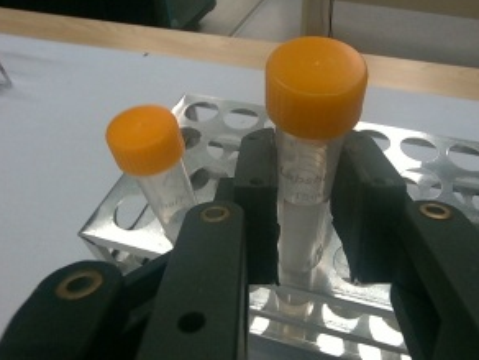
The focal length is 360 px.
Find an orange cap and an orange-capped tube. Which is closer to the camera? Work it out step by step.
Orange cap: at (315, 73), depth ≈ 6.4 cm
Orange-capped tube: at (141, 133), depth ≈ 10.1 cm
Compare the depths: 6.4 < 10.1
Answer: orange cap
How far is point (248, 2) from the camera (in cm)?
225.0
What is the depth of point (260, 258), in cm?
8.1
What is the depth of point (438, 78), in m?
0.394
